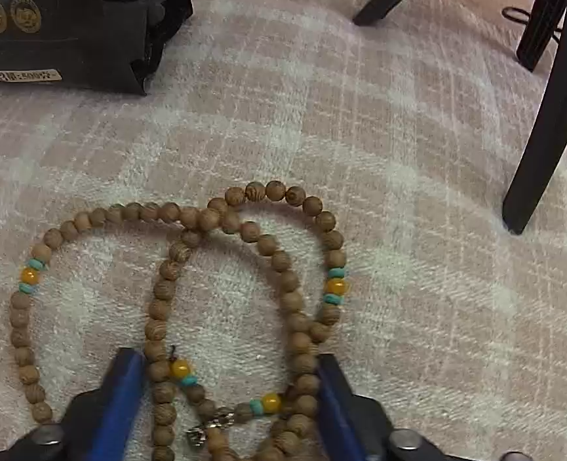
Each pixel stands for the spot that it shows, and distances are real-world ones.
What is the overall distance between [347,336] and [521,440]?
0.253 ft

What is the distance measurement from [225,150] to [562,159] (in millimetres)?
169

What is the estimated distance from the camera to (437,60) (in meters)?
0.19

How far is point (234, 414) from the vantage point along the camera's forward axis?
4.06 inches

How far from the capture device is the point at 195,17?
0.18 m

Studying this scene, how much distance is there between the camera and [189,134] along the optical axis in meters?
0.15

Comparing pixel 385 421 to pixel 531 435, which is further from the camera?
pixel 531 435

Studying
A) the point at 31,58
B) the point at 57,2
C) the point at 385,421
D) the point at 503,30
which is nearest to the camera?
the point at 385,421

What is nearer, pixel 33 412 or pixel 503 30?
pixel 33 412

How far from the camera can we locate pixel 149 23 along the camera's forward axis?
0.14 meters

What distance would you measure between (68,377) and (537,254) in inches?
7.04

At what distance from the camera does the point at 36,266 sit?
0.375 feet

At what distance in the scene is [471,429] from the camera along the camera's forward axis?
10.9 cm

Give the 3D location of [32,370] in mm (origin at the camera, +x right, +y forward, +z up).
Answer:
(-75, 99, -42)

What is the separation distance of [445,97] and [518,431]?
5.71 inches

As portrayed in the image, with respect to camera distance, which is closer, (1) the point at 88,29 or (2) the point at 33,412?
(2) the point at 33,412

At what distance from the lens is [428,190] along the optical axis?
149 millimetres

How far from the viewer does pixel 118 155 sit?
0.14m

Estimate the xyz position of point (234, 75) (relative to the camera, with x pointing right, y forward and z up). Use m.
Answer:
(-0.019, 0.163, 0.067)

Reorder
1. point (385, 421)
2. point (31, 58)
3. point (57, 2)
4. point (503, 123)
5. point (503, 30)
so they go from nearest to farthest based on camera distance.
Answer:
point (385, 421) < point (57, 2) < point (31, 58) < point (503, 123) < point (503, 30)

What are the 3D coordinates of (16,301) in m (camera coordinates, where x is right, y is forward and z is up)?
(-0.085, 0.107, -0.022)

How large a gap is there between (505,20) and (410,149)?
17.6 centimetres

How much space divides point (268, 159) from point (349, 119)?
40 millimetres
